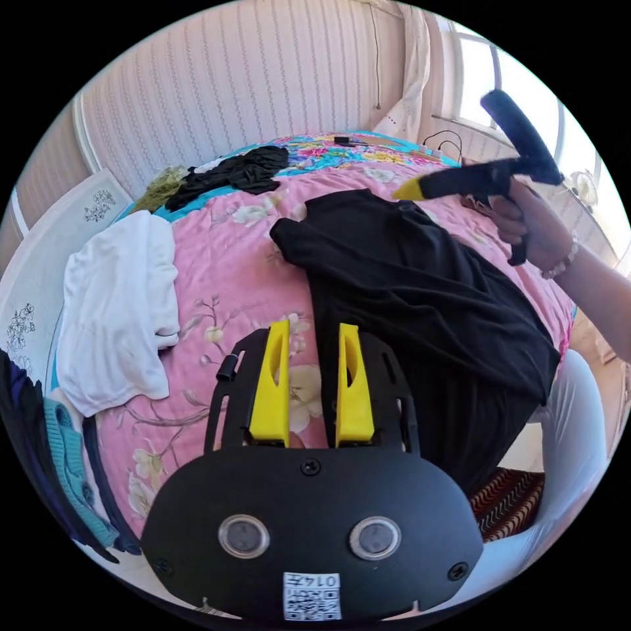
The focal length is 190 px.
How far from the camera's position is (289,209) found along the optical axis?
1.294ft

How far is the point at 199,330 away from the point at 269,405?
234mm

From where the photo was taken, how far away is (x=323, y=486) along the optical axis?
4.0cm

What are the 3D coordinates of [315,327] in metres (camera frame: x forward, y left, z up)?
(0.235, 0.002, -0.007)

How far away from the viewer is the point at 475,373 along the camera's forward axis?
18.0 cm

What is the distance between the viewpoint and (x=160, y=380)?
0.19 meters

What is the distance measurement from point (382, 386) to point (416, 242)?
32.0cm

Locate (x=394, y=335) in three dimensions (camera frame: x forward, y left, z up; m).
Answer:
(0.222, -0.097, -0.018)

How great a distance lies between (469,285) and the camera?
23.8 cm

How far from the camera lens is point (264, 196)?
440mm

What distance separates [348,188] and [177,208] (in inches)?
26.06

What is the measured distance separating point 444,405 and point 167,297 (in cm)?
42.5

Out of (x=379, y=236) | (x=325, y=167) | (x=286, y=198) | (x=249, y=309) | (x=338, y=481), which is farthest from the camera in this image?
(x=325, y=167)

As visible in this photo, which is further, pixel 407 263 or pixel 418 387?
pixel 407 263

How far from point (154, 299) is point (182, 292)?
0.254 ft

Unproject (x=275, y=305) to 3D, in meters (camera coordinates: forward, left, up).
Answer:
(0.259, 0.059, 0.023)

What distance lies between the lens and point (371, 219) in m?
0.35

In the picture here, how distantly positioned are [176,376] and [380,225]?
44.8cm

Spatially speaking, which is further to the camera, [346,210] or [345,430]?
[346,210]

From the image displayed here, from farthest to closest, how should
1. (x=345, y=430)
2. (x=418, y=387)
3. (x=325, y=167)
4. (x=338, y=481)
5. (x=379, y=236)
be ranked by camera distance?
(x=325, y=167), (x=379, y=236), (x=418, y=387), (x=345, y=430), (x=338, y=481)

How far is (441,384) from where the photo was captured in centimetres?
18.7

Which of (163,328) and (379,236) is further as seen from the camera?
(379,236)

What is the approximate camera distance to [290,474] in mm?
43
